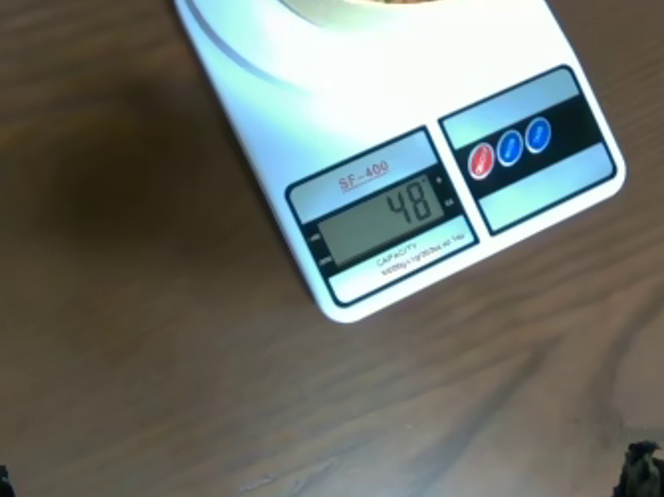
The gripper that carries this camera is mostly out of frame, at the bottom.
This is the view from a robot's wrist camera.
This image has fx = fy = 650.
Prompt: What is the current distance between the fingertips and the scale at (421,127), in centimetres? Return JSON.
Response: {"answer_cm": 20.6}

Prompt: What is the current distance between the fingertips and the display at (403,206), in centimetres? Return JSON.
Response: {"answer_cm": 18.9}

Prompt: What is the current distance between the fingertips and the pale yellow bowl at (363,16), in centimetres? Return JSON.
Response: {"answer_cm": 17.9}

